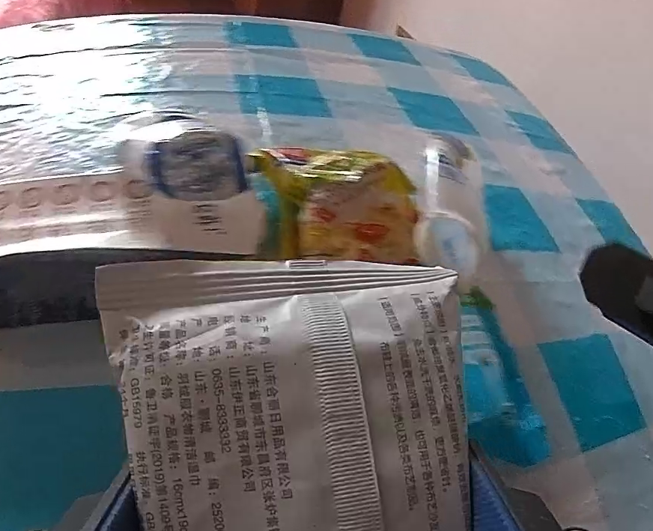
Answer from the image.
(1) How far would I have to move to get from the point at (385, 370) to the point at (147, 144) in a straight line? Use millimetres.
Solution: 109 mm
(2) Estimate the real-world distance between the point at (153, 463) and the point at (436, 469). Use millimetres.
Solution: 62 mm
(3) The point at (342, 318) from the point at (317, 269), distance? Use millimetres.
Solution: 15 mm
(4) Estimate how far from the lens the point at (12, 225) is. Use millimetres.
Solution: 136 mm
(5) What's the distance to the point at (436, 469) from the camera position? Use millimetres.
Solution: 94 mm
